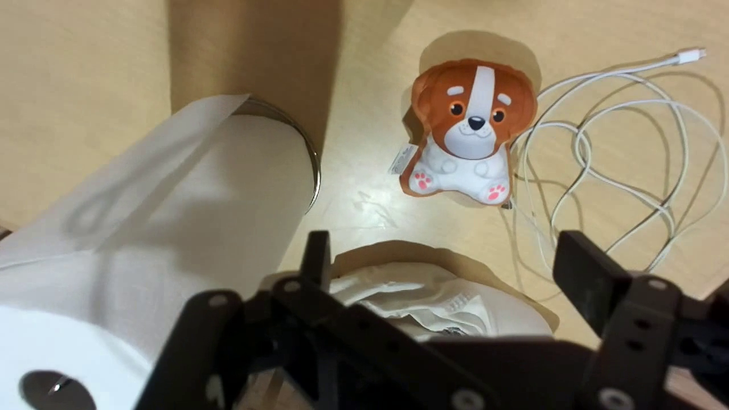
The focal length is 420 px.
distance from camera to the spot at 573,40: 355 mm
range the spot at 22,76 to the spot at 333,324: 538 mm
the spot at 317,123 camera depth: 424 mm
the spot at 630,251 depth: 436 mm
measured depth of the spot at 376,270: 465 mm
camera depth of the spot at 333,324: 92 mm
